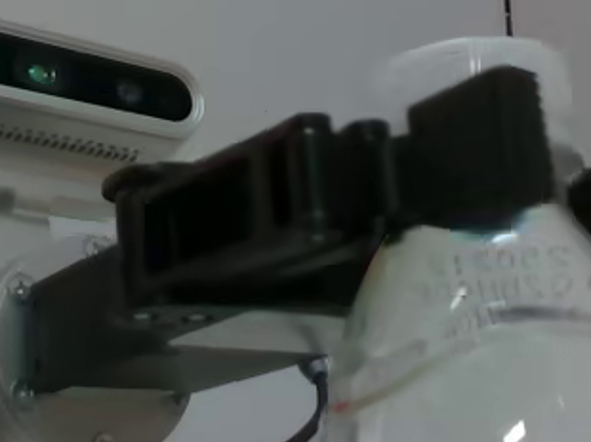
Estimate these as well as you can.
**Which of the two, the surface at (576, 25) or the surface at (105, 414), is further from the camera?**
the surface at (576, 25)

**Is the surface at (243, 292) more remote from the camera than the surface at (77, 439)?**
no

**Which is closer: the surface at (81, 141), the surface at (502, 132)?**
the surface at (502, 132)

**Estimate the distance between the camera and the surface at (500, 187). Measure in cm.**
19.0 centimeters

